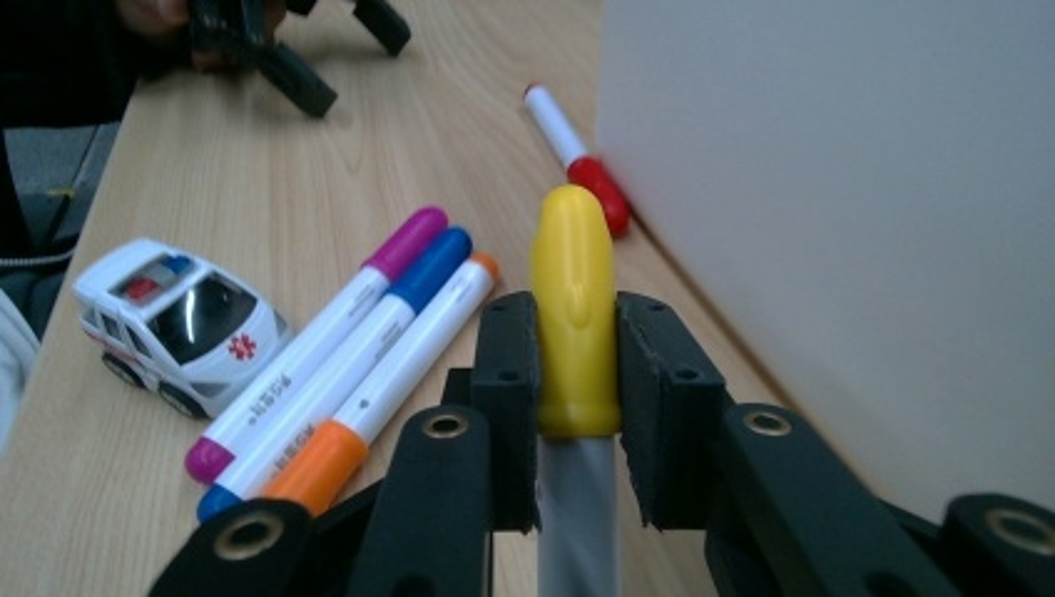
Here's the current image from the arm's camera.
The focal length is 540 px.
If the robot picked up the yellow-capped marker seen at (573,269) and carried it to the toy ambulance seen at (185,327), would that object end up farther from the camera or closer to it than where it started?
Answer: farther
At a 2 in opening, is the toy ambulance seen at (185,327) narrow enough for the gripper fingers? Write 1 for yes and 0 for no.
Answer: 0
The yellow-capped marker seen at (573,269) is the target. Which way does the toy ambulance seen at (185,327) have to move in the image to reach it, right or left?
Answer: right
